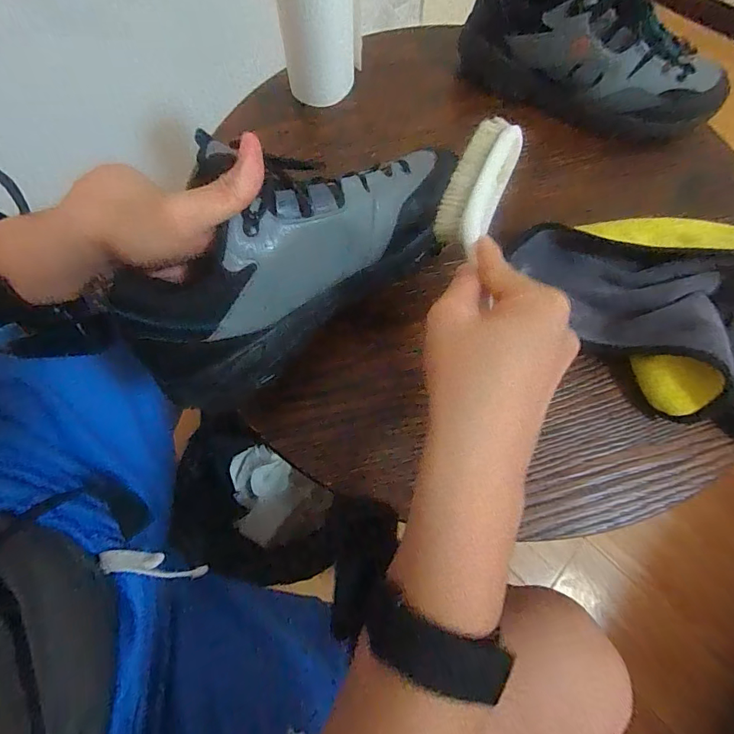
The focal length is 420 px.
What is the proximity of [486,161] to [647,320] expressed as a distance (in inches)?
7.21

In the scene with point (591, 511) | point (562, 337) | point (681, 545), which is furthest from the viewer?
point (681, 545)

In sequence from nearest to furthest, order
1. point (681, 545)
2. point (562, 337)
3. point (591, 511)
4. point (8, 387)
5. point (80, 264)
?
1. point (562, 337)
2. point (80, 264)
3. point (591, 511)
4. point (8, 387)
5. point (681, 545)

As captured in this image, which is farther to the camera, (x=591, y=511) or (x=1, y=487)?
(x=1, y=487)

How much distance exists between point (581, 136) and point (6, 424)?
2.136ft

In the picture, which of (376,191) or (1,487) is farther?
(1,487)

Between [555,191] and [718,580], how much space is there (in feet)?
2.85

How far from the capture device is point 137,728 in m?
0.33

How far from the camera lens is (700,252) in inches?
13.49

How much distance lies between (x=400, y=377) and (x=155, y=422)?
365 mm

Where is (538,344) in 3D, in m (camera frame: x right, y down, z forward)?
(0.083, -0.012, 0.202)

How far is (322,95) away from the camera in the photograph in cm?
44.6

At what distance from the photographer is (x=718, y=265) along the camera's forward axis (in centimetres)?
33.9

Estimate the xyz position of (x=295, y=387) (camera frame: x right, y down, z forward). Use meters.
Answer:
(-0.059, 0.015, 0.350)

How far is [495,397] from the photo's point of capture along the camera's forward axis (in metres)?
0.20

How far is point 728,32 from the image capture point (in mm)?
1323

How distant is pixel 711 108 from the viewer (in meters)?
0.40

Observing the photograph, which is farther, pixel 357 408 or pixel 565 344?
pixel 357 408

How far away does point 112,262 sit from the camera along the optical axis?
26.2 centimetres

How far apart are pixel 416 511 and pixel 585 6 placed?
1.530ft

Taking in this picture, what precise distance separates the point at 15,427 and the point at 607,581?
94.5cm

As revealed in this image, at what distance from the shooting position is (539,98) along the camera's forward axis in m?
0.43

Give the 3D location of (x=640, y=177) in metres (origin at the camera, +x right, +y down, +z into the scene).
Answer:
(0.289, -0.202, 0.421)
